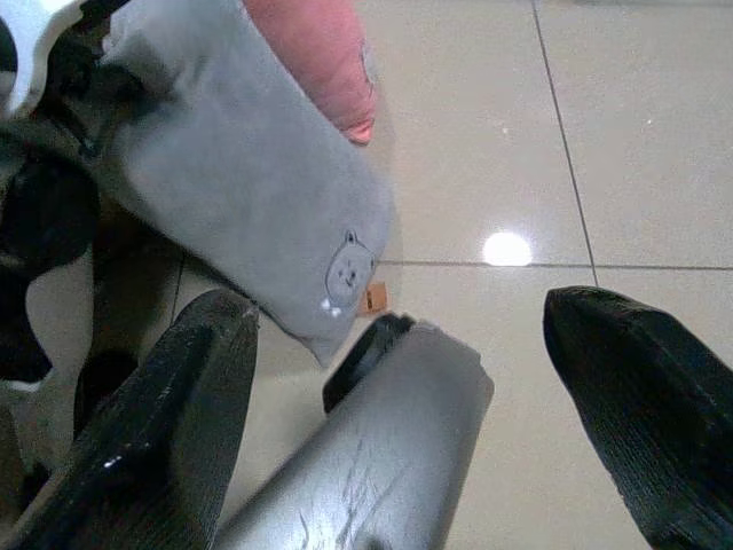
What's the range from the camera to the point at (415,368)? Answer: approx. 19.3 centimeters
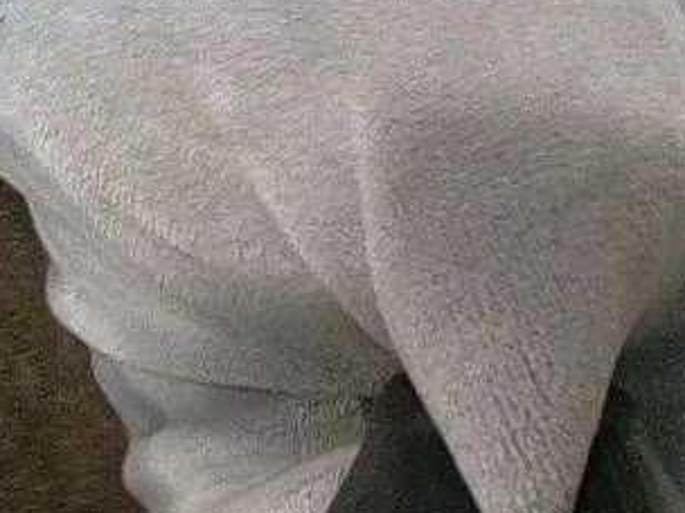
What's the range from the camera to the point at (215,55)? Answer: approx. 9.4 centimeters
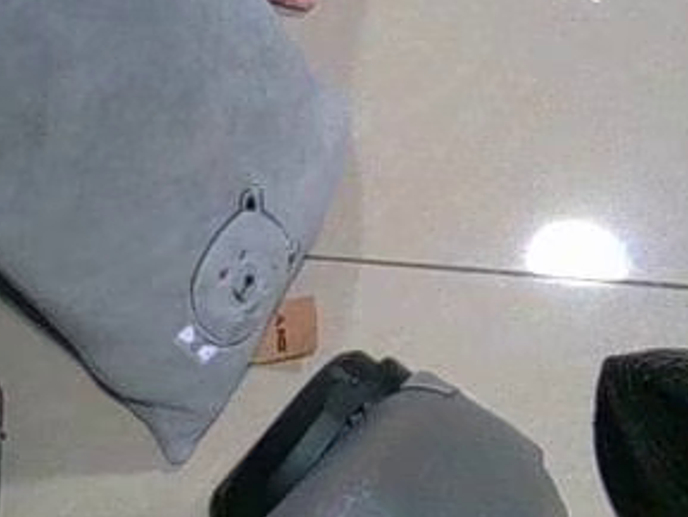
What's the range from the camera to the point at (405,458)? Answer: approx. 19.2 centimeters
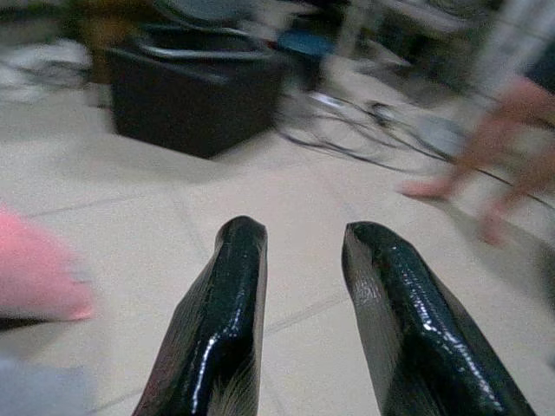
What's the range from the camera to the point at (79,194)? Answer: approx. 94.9 centimeters
